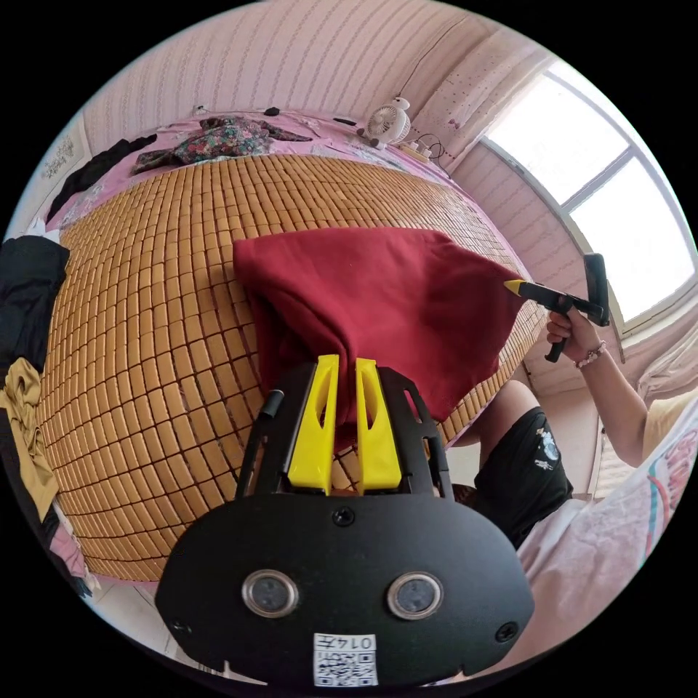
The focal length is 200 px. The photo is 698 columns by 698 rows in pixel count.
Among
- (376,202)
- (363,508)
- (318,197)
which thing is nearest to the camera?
(363,508)

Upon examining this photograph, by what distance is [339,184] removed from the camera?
45.5 centimetres

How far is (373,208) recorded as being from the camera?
459 mm

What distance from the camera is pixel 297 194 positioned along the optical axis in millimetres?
384

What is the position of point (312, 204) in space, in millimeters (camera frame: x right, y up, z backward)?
(-88, 342, -387)

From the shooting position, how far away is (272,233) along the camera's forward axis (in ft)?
1.074

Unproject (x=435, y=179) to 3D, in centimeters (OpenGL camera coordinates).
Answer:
(45.3, 94.6, -79.9)

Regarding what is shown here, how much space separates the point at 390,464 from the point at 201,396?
0.803ft

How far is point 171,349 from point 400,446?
0.293 metres

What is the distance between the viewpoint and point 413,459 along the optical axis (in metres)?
0.067

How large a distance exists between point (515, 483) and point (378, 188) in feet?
2.787

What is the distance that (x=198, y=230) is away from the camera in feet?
0.891

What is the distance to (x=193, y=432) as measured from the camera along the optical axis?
0.192m

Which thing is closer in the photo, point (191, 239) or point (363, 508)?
point (363, 508)

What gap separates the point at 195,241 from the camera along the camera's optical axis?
26.4cm

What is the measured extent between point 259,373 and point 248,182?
18.52 inches

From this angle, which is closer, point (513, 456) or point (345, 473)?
point (345, 473)

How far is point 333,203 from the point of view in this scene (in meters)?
0.415

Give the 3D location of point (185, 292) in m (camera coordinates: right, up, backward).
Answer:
(-0.248, 0.093, -0.237)

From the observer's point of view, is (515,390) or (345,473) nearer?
(345,473)

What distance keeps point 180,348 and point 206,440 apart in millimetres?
123

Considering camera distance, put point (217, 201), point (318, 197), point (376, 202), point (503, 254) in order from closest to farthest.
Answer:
point (217, 201) → point (318, 197) → point (376, 202) → point (503, 254)

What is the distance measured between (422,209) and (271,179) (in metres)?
0.482
